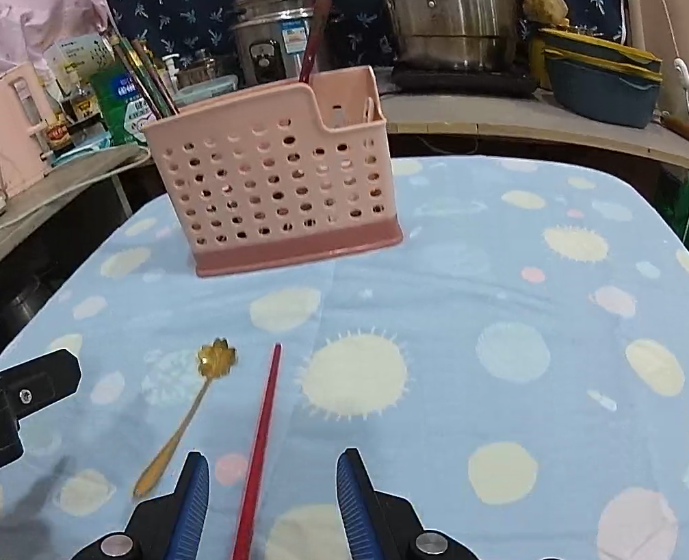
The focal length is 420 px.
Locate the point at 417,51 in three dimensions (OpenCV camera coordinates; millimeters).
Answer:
(156, -446, 732)

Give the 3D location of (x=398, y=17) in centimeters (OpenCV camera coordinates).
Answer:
(12.4, -51.1, 70.5)

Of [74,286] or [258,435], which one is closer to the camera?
[258,435]

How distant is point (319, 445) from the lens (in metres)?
0.207

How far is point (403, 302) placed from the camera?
0.951ft

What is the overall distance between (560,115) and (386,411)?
2.123ft

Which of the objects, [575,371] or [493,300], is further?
[493,300]

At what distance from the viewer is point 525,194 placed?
1.387 ft

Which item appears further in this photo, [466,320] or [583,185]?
[583,185]

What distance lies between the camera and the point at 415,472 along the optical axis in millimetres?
187

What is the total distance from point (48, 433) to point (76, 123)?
86.0 cm

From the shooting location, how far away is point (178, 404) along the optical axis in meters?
0.242

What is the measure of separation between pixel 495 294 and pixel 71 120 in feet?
3.490

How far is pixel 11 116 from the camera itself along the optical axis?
0.576 metres

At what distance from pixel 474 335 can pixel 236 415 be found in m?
0.153

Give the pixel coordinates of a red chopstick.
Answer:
(245, 529)

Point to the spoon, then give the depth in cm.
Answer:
[187,414], 23.5 cm

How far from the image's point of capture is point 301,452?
0.669 ft

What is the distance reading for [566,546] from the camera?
0.464ft
